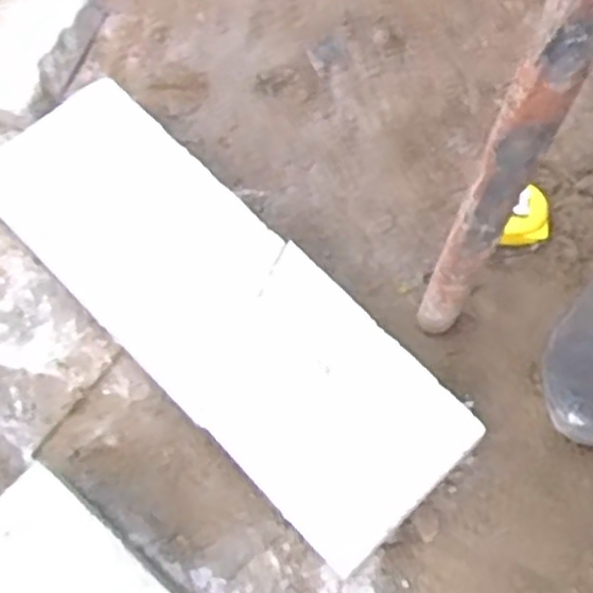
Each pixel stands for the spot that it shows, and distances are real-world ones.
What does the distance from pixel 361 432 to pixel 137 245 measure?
1.073 ft

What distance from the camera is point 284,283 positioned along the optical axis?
80.7 cm

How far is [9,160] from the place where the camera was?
35.32 inches

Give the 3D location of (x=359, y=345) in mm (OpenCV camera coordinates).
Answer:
(63, 49, 772)

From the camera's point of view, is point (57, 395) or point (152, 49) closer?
point (57, 395)

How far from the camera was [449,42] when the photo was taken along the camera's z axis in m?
1.020

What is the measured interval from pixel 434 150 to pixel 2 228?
20.95 inches

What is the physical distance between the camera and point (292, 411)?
2.478 ft

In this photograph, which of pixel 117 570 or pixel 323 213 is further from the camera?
pixel 323 213

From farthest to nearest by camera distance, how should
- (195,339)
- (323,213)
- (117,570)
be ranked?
(323,213)
(195,339)
(117,570)

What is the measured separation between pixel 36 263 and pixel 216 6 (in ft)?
1.408

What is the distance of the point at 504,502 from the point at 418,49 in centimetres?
59.0

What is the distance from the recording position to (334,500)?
0.732m

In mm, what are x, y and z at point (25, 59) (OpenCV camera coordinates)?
(-333, -292, 957)

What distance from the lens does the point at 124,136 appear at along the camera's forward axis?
0.894 metres

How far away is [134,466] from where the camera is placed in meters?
0.831

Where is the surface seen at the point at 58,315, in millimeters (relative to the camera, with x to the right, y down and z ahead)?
(-270, 22, 885)

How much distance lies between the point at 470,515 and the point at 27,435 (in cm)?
47.7

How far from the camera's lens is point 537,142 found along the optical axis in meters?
0.516

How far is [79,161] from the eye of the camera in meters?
0.885

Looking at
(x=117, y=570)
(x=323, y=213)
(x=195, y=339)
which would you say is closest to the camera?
(x=117, y=570)

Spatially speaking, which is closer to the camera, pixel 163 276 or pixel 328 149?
pixel 163 276

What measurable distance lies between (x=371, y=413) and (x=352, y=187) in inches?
12.50
